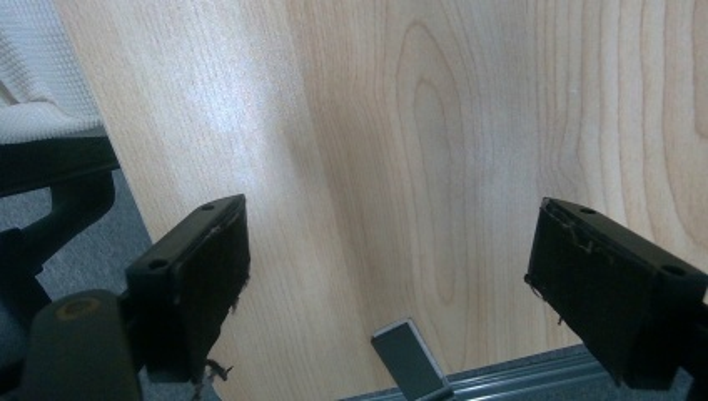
Checking point column 167, row 146 against point column 19, row 137, the farther from the camera turns out to be point column 19, row 137.
The distance from the camera to point column 174, row 298 is 6.5 cm.
The direct distance between point column 19, row 137 and point column 675, row 102 works out to 32.9 cm.
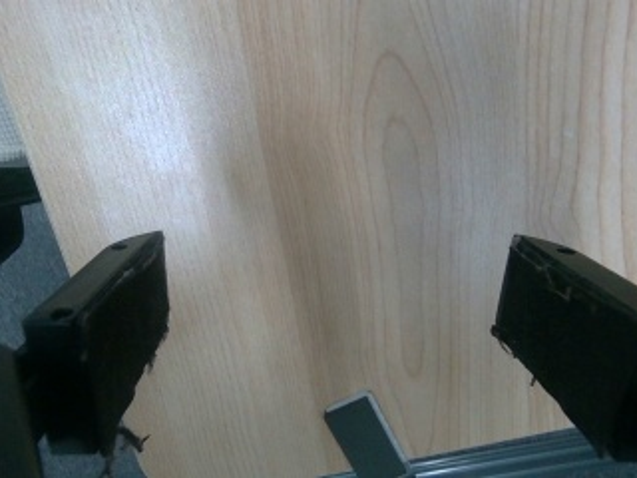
Checking point column 54, row 265 against point column 52, row 381, the farther from the camera turns out to be point column 54, row 265.
The distance from the camera to point column 434, row 439 is 18.8 cm.
The direct distance between point column 251, row 309 and point column 363, row 303 works out to 4.2 cm.
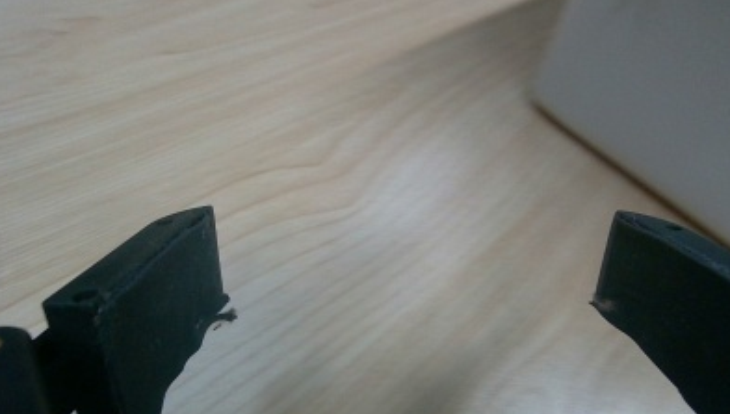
Checking point column 435, row 62 against point column 543, row 197, the farther from the camera turns out to be point column 435, row 62.
The distance from the camera to point column 444, row 12 is 25.5 cm.
The direct distance between point column 78, row 62 and point column 435, row 62 works out to 18.5 cm.
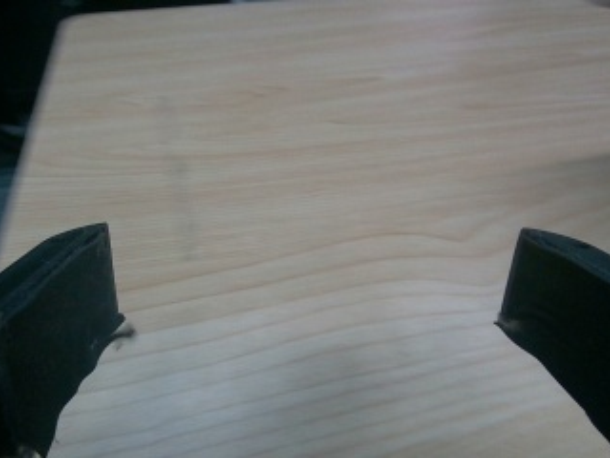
Checking point column 290, row 338 against point column 504, row 187, the farther from the camera turns out to be point column 504, row 187.
The distance from the camera to point column 593, row 243 is 19.6 cm.
The direct distance between point column 593, row 243 and point column 296, row 197 works out to 13.6 cm.
